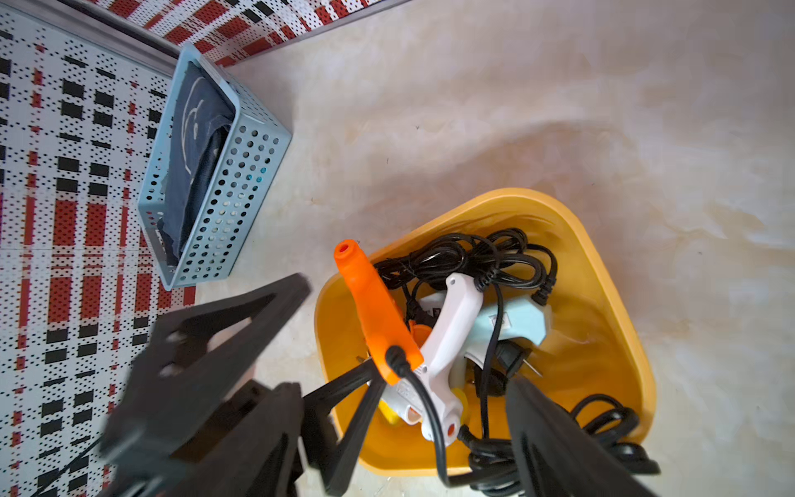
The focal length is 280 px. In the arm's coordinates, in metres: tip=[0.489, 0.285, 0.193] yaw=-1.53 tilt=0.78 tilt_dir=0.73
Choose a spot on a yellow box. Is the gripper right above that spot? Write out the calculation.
Yellow box: pixel (589, 358)
Where the gripper would land: (494, 337)
Offset right in the image ≈ 0.058 m
Offset up in the image ≈ -0.015 m
Image right, in the arm's axes = (cos(yaw), sin(yaw)) = (cos(-1.53), sin(-1.53)) = (0.041, -0.999)
Image up, in the arm's axes = (-sin(yaw), cos(yaw)) = (0.999, 0.041)
Move = offset right * image right + offset up * image up = 0.058 * (0.041, -0.999) + (-0.015) * (0.999, 0.041) = (-0.013, -0.059) m
Goal = tip + move = (0.489, 0.285) + (-0.013, -0.059) = (0.476, 0.226) m
Length of the move = sqrt((-0.013)^2 + (-0.059)^2) = 0.060 m
Lined up (within 0.02 m)? 0.060 >= 0.02, so no
